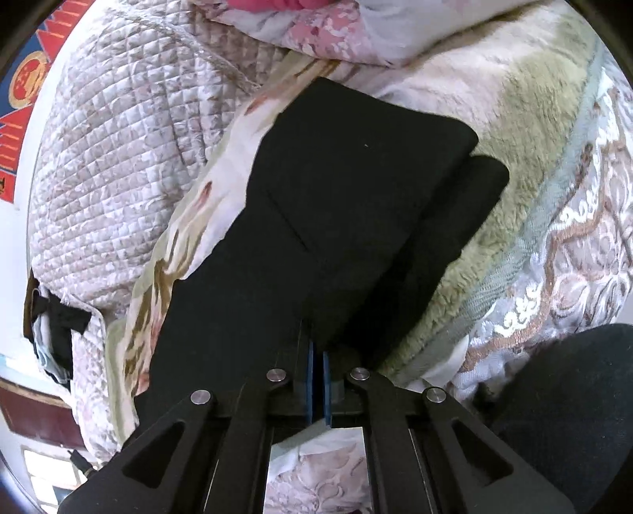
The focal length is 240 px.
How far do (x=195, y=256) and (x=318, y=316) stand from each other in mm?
271

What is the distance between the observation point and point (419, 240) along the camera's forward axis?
10.2cm

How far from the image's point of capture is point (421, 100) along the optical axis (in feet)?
0.44

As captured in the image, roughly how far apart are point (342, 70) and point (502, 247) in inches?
10.25

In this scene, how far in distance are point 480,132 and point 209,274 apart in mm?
270

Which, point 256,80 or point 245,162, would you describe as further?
point 256,80

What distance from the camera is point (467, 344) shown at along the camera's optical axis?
0.10 m

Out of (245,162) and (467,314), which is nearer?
(467,314)

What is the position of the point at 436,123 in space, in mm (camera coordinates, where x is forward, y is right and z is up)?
(100, 64, 73)

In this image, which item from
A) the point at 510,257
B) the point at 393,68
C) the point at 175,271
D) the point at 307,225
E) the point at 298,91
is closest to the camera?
the point at 510,257

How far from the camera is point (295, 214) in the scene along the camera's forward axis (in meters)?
0.15

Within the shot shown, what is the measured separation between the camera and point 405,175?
0.348 ft

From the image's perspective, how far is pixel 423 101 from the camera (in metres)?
0.13

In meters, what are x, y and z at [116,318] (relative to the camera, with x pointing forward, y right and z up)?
(0.570, -0.632, -0.176)

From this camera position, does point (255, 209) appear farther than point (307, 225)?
Yes

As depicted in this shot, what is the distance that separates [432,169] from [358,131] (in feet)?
0.18

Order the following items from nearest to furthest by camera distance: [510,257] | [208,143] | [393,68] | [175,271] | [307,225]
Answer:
[510,257], [307,225], [393,68], [175,271], [208,143]

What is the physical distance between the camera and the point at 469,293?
9.5 centimetres

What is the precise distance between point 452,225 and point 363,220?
43mm

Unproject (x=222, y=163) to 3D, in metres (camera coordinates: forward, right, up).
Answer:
(0.363, -0.155, 0.169)

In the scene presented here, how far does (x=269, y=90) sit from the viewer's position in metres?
0.32

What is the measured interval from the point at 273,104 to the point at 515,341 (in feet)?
1.20

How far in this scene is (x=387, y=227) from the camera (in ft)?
0.35
